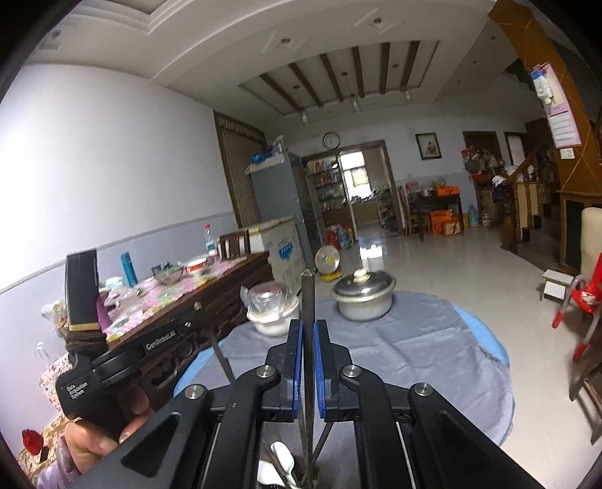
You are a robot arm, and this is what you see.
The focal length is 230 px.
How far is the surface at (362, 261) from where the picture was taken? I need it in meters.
3.370 meters

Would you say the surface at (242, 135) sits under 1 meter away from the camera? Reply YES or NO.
NO

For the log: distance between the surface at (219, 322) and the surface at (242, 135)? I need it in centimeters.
328.0 centimeters

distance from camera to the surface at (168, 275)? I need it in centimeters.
93.8 centimeters

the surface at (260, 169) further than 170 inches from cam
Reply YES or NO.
NO

